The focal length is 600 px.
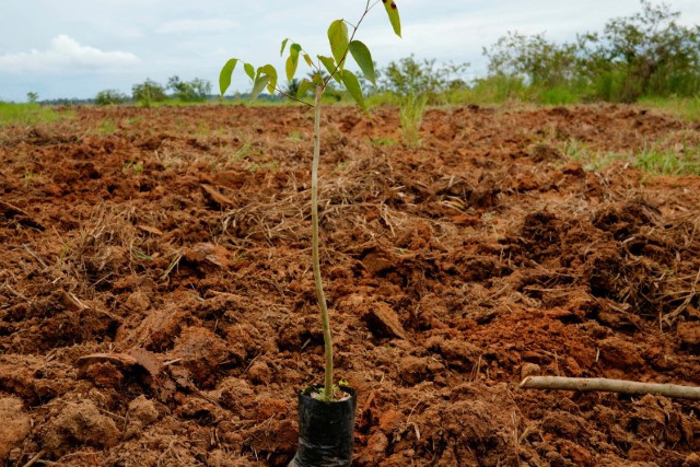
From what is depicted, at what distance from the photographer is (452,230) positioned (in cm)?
301

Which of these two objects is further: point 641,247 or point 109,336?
point 641,247

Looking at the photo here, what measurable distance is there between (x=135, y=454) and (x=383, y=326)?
90cm

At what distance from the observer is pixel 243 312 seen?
6.90ft

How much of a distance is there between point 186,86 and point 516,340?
541 inches

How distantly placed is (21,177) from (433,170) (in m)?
2.54

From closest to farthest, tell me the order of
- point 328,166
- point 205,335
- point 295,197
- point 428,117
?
point 205,335 < point 295,197 < point 328,166 < point 428,117

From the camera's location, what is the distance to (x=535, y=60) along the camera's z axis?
11.5 m

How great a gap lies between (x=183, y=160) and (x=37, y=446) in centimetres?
295

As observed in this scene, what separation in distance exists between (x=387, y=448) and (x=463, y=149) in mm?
3790

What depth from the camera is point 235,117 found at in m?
8.24

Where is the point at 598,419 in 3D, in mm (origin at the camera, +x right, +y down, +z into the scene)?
(664, 495, 1653)

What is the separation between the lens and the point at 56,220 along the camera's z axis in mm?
2927

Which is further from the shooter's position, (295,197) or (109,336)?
(295,197)

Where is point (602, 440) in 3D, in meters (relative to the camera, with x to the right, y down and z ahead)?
(0.64, 0.53, 1.59)

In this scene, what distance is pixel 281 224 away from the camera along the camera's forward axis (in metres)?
2.90

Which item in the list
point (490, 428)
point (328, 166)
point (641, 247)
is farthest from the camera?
point (328, 166)

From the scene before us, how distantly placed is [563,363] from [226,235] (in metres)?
1.59

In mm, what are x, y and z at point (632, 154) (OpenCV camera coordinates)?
(2257, -632, 4878)

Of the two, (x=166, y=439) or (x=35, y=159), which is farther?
(x=35, y=159)

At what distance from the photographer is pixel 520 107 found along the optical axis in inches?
329

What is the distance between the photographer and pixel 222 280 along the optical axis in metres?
2.35

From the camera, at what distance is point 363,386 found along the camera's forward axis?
176cm
